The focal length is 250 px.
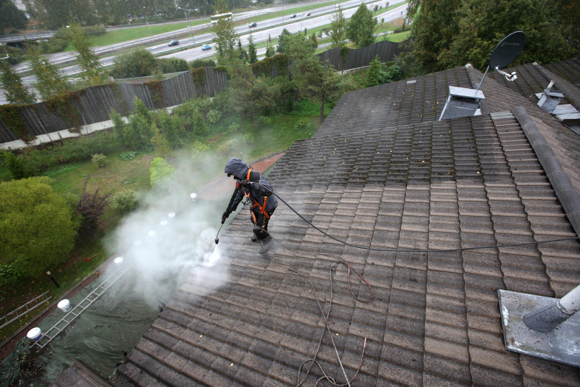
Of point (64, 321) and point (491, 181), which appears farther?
point (64, 321)

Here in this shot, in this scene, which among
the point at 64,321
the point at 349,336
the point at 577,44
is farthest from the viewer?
the point at 577,44

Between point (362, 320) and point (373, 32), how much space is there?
32081 mm

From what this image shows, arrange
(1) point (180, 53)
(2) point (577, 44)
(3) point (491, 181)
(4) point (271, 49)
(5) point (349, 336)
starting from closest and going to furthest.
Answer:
1. (5) point (349, 336)
2. (3) point (491, 181)
3. (2) point (577, 44)
4. (4) point (271, 49)
5. (1) point (180, 53)

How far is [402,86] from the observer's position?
10977 mm

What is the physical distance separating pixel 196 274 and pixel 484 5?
19.6m

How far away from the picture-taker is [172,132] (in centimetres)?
1479

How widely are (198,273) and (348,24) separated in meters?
30.8

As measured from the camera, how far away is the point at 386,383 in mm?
2256

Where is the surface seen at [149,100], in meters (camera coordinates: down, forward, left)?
(-6.44, 17.20, 9.68)

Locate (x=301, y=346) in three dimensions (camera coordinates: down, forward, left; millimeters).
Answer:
(1688, 2760, -132)

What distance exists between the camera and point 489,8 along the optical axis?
1369 centimetres

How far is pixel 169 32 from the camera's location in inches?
1682

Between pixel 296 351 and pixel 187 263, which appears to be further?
pixel 187 263

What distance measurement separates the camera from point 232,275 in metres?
4.06

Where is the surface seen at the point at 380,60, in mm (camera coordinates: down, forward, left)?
(-13869, 26047, -9408)

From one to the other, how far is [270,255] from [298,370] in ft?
6.01

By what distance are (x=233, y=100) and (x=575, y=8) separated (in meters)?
20.5

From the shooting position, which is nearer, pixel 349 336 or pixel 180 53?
pixel 349 336

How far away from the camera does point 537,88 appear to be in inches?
384

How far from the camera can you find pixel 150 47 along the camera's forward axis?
35.5 m

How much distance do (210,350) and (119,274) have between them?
22.7ft

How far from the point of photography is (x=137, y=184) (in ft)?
41.4
